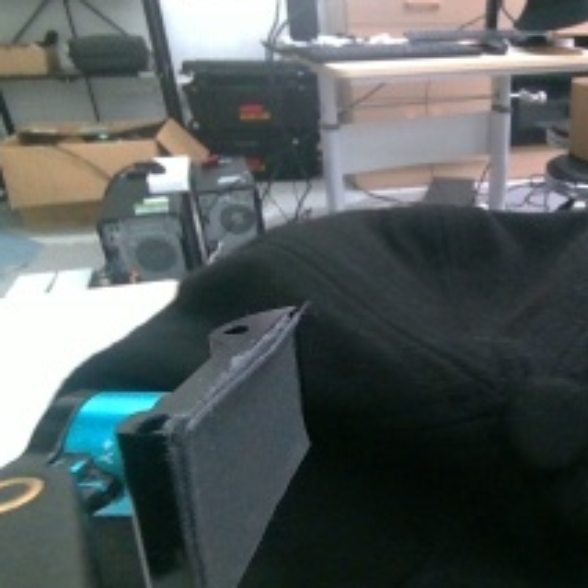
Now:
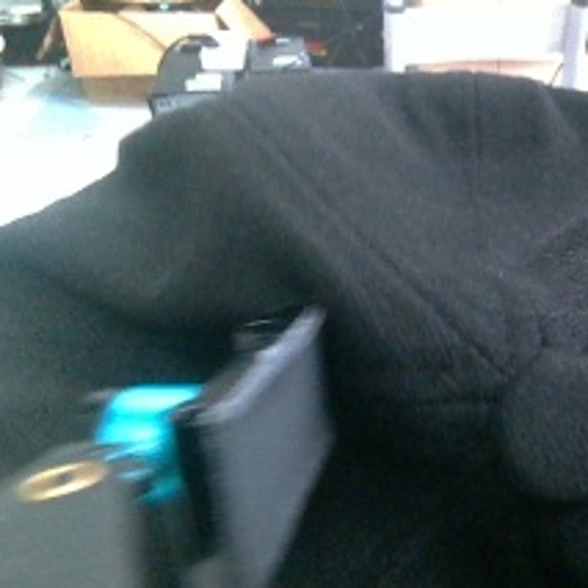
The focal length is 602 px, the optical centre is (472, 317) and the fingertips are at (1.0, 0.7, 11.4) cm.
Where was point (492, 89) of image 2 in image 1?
[452, 217]
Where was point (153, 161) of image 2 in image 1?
[219, 293]
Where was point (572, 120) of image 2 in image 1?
[515, 235]
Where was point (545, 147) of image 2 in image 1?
[497, 256]
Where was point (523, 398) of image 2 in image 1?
[519, 408]
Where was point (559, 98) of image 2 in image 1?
[502, 220]
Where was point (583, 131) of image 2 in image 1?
[524, 242]
